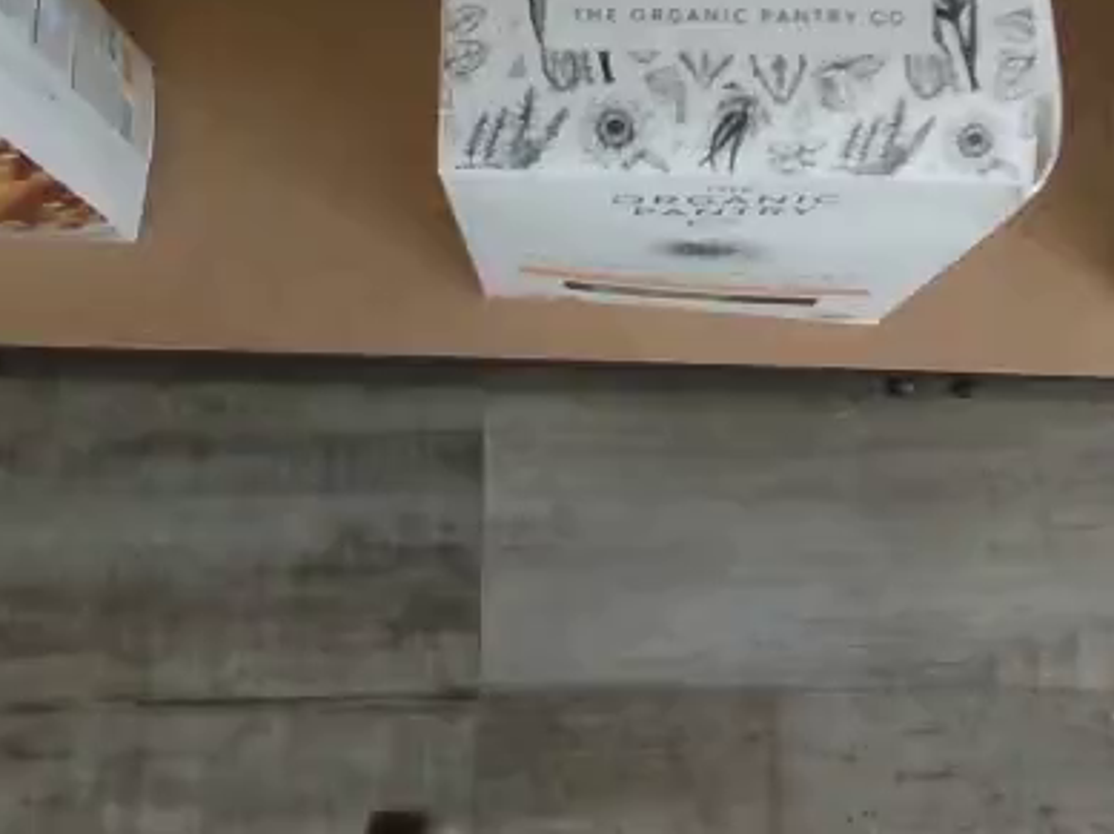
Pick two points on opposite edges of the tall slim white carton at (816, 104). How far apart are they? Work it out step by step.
True size ≈ 12.4 cm
Endpoints: (440, 84), (1060, 117)
Size in the image = √((1060 − 440)² + (117 − 84)²) = 621 px
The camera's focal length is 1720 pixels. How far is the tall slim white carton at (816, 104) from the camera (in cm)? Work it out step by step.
Distance = focal length × true size ÷ size in the image = 1720 × 12.4 ÷ 621 = 34.3 cm
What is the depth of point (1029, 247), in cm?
52.1
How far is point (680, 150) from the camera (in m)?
0.343
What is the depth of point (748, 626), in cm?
56.9
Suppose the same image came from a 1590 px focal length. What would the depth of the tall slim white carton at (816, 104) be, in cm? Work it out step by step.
Distance = focal length × true size ÷ size in the image = 1590 × 12.4 ÷ 621 = 31.7 cm
